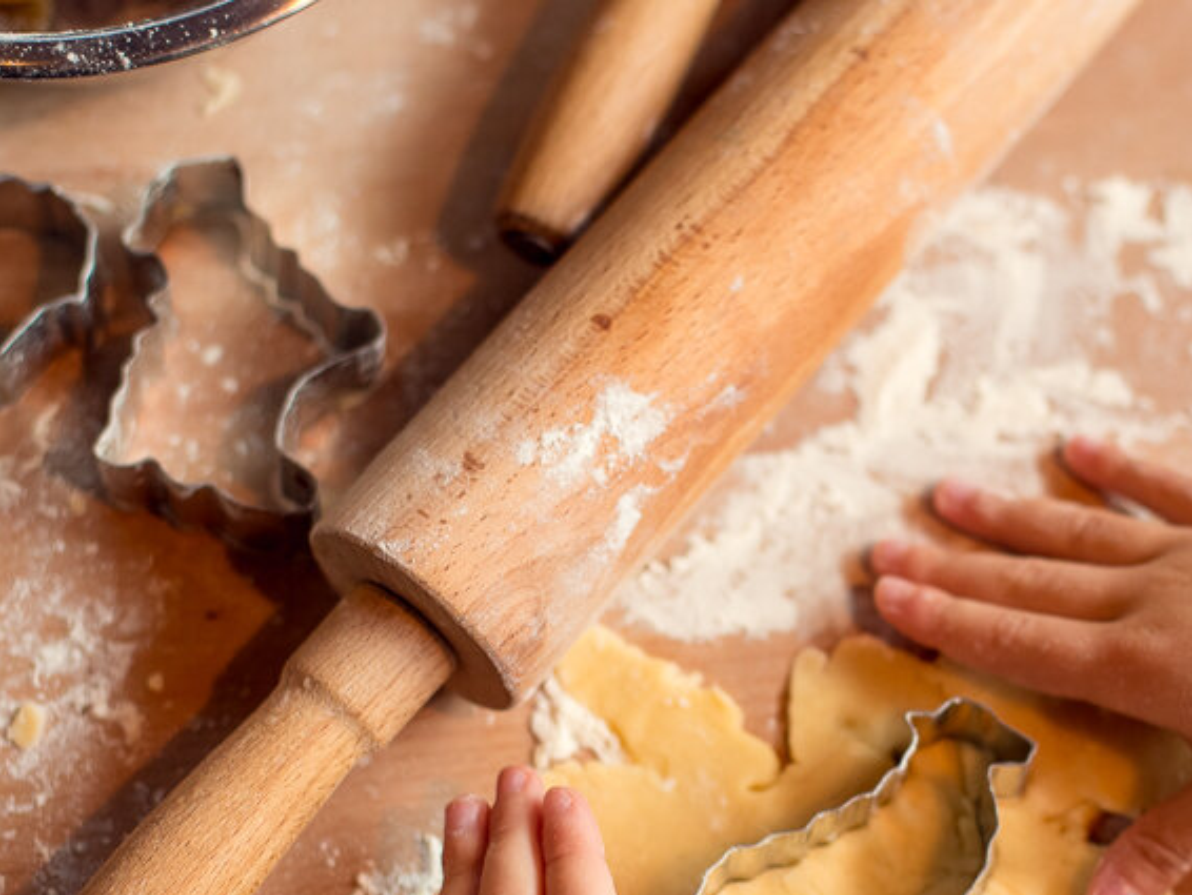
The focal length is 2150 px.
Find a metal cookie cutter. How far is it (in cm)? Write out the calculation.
Location: (300, 399)
Edges: (220, 158), (245, 546)
Size in pixels = sqrt((245 - 220)**2 + (546 - 158)**2) = 389 px
Physical size ~ 9.0 cm
Distance = focal length * physical size / size in pixels = 2150 * 9.0 / 389 = 49.7 cm
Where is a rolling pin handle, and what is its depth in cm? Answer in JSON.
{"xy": [232, 818], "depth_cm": 42.4}
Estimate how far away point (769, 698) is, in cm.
49.5
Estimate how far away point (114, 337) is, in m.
0.508
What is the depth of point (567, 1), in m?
0.558
